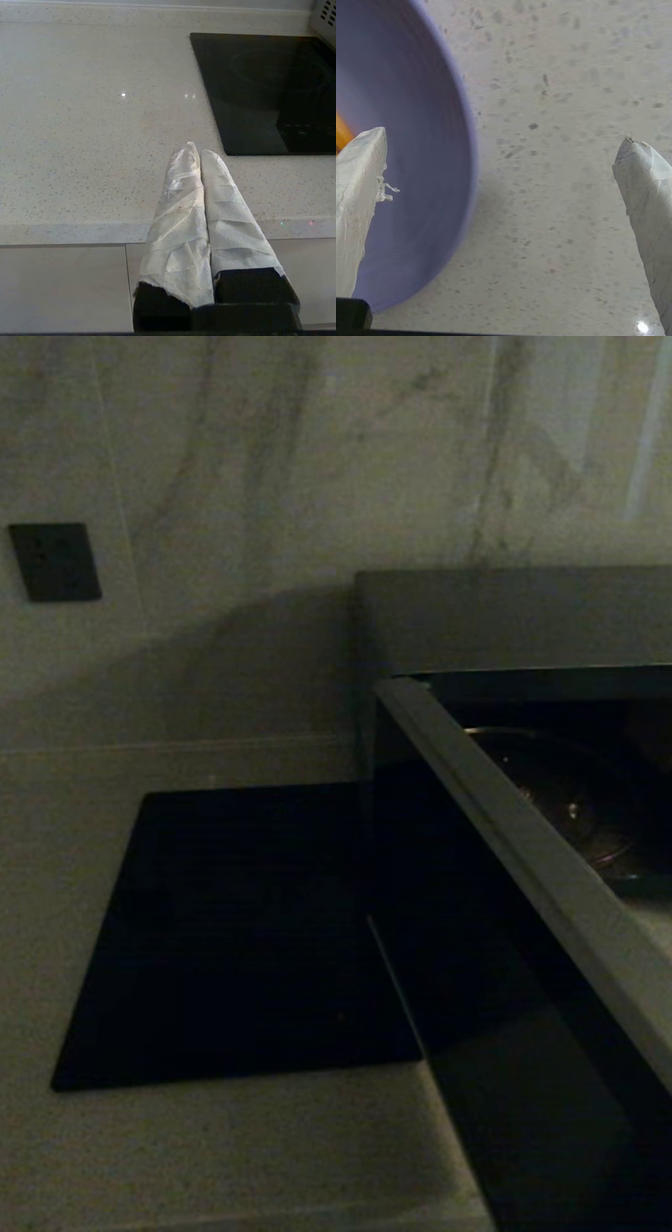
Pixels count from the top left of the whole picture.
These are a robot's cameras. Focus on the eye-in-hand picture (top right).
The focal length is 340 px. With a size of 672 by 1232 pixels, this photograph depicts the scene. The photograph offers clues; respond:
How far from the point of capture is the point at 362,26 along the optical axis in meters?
0.134

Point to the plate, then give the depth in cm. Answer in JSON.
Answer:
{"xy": [405, 78], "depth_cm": 14.3}

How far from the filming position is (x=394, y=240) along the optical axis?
6.87 inches

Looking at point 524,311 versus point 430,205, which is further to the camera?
point 524,311

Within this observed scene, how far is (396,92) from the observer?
146mm

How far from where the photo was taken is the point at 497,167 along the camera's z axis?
0.548ft

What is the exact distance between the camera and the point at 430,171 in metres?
0.159

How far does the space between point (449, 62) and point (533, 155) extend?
5.9 centimetres

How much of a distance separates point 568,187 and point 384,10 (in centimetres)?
11.5

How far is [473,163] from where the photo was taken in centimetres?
14.4

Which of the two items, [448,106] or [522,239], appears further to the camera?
[522,239]

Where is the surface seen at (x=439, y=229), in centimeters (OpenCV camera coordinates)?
(-3.1, 3.0, 16.0)

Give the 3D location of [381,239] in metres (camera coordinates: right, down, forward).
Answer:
(-0.066, 0.039, 0.176)

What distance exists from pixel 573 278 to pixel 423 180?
103 millimetres

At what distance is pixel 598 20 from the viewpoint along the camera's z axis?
139 mm

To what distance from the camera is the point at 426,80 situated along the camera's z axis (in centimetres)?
14.1

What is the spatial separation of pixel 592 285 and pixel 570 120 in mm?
100
